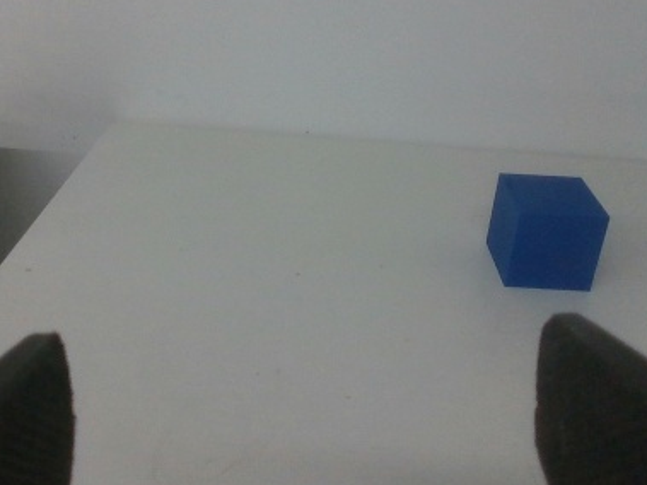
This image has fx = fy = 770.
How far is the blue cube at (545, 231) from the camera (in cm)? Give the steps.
Real size ≈ 7.0 cm
Edge pixels: (489, 228), (605, 235)
Size in the image = √((605 − 489)² + (235 − 228)²) = 116 px
Distance from the camera = focal length × real size ÷ size in the image = 770 × 7.0 ÷ 116 = 46.5 cm
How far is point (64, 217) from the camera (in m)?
0.525
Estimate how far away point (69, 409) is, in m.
0.117
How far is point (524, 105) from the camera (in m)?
0.630
